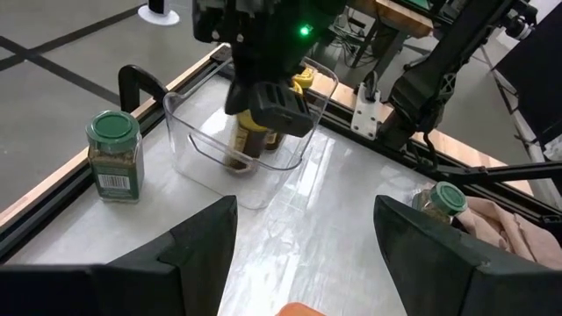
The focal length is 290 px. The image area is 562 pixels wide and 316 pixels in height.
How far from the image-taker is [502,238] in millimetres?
401

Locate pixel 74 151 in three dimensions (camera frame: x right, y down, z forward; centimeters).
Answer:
(-94.9, -4.2, 128.2)

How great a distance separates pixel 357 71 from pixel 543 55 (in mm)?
2227

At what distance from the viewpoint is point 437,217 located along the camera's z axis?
1.174 ft

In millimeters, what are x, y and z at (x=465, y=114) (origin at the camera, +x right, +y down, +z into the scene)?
(1777, -449, 2740)

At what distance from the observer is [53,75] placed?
1.529 meters

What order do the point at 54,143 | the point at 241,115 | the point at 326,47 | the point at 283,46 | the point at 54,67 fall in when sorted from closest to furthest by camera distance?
the point at 283,46 < the point at 241,115 < the point at 54,143 < the point at 54,67 < the point at 326,47

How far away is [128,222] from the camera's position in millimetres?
319

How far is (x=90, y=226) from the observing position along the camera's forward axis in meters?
0.304

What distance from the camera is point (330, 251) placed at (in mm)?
373

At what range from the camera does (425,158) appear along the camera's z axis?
556 mm

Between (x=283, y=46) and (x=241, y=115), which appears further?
(x=241, y=115)

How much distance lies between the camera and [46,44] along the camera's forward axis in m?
1.667

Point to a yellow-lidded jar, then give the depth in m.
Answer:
(248,141), 0.360 m

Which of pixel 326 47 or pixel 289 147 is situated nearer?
pixel 289 147

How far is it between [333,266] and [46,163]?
54.20 inches

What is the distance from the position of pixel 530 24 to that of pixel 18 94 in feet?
7.542

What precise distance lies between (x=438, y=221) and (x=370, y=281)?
320 millimetres
